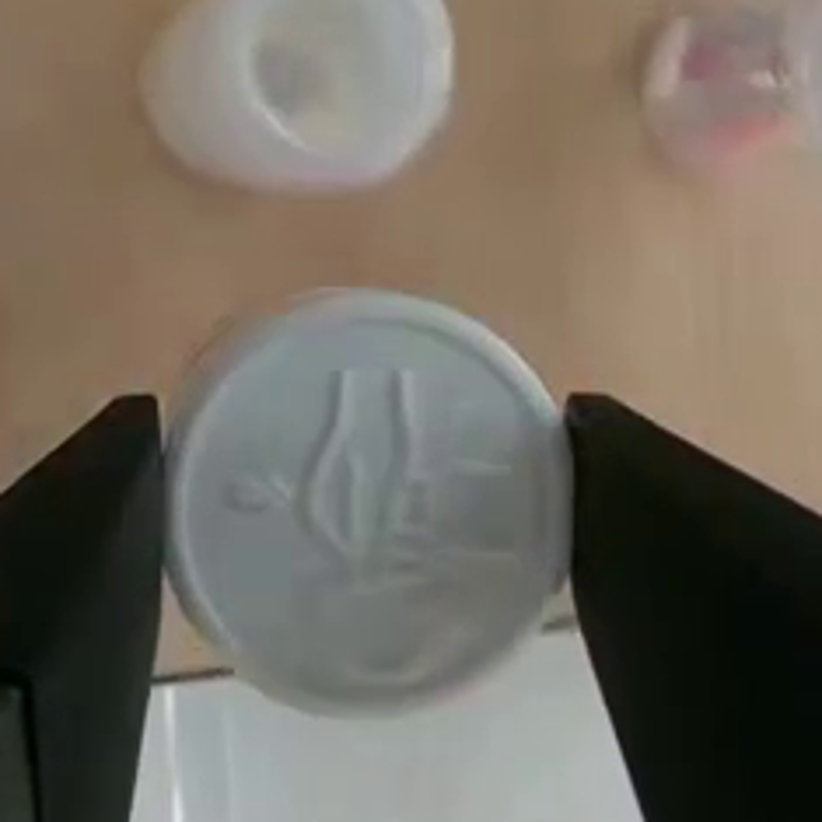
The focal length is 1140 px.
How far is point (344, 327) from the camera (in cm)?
10.4
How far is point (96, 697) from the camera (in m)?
0.073
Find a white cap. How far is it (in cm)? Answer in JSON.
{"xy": [365, 449], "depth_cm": 10.3}
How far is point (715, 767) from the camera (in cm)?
7.8
